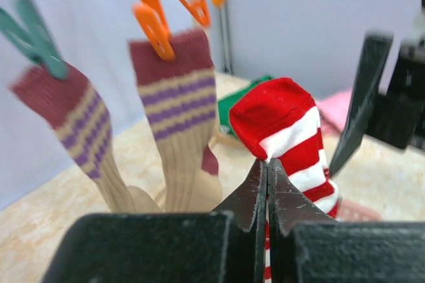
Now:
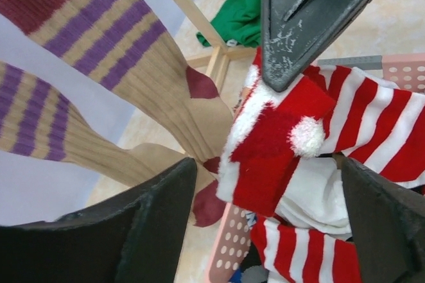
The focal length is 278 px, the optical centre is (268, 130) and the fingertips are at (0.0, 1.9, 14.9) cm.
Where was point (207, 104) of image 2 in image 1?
[208, 179]
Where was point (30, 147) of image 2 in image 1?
[84, 160]
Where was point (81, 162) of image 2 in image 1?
[104, 186]
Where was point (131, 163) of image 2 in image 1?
[128, 201]
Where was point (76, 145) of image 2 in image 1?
[105, 170]
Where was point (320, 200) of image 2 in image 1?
out of view
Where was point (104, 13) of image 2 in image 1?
[189, 93]
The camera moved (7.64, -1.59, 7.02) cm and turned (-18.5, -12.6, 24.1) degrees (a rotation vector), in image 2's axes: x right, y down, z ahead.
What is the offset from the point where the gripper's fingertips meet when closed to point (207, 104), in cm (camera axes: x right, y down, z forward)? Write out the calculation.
Match in image 1: (208, 179)
Lens distortion: small
Without the rotation = (208, 179) rotated by (18.5, 12.6, -24.1) degrees = (275, 98)
Shift in x = 275 − 207 = 68 px
Pixels from centre = 275 − 268 = 7 px
Depth = (focal length × move right − pixels from centre × move ahead) / shift = (278 × 7.64 − 7 × 7.02) / 68 = (2123.92 − 49.14) / 68 = 2074.78 / 68 = 30.5 cm
Right of the camera = (x − centre x) × depth / focal length = (207 − 268) × 30.5 / 278 = -6.7 cm
Down from the camera = (y − centre y) × depth / focal length = (104 − 130) × 30.5 / 278 = -2.9 cm
Offset = (right, down, depth) − fingertips = (-6.7, -2.9, 30.5) − (0.0, 1.9, 14.9) = (-6.7, -4.8, 15.6) cm
Is that point where the fingertips would close? no
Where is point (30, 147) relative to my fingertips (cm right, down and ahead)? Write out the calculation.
Match in image 1: (84, 160)
Lens distortion: small
Without the rotation = (84, 160) rotated by (18.5, 12.6, -24.1) degrees = (170, 126)
Shift in x = 170 − 30 = 140 px
Pixels from centre = 170 − 268 = -98 px
Depth = (focal length × move right − pixels from centre × move ahead) / shift = (278 × 7.64 − (-98) × 7.02) / 140 = (2123.92 − (-687.96)) / 140 = 2811.88 / 140 = 20.1 cm
Right of the camera ≈ -17.4 cm
Down from the camera ≈ 1.3 cm
Offset = (right, down, depth) − fingertips = (-17.4, 1.3, 20.1) − (0.0, 1.9, 14.9) = (-17.4, -0.6, 5.2) cm
Is that point where the fingertips would close? no
